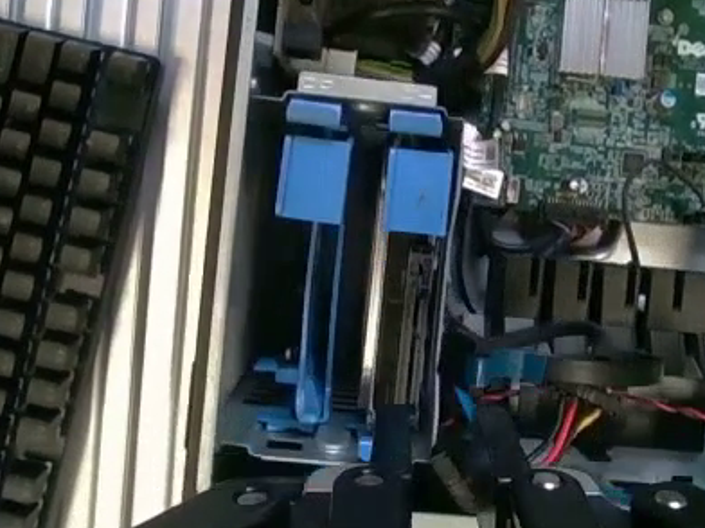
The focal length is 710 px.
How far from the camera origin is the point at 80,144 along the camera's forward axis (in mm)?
358

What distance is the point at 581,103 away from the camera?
0.358 m

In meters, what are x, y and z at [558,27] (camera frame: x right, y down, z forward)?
(0.106, -0.122, 0.351)

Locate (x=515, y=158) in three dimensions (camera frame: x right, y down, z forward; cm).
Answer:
(8.5, -5.5, 36.1)

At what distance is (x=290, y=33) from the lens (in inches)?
9.37

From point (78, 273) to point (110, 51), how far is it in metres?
0.114

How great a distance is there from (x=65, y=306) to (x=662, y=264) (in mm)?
309

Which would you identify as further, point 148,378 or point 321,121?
point 148,378

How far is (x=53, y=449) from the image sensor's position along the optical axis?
1.224 feet

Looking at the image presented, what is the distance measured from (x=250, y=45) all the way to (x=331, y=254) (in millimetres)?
86

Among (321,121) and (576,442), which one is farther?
(576,442)

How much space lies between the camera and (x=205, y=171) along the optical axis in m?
0.385

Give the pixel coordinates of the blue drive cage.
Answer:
[286,404]

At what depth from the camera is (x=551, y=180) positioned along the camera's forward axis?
1.187ft

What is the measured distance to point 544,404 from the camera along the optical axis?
0.916 ft

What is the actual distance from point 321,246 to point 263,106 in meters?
0.057

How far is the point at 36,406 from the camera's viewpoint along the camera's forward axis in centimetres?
36.4

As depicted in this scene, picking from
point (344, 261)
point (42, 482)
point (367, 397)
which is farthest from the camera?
point (42, 482)

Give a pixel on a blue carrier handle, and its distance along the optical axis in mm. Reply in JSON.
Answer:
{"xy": [419, 196], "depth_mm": 226}

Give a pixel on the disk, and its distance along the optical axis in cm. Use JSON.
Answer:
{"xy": [403, 311], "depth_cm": 23.5}
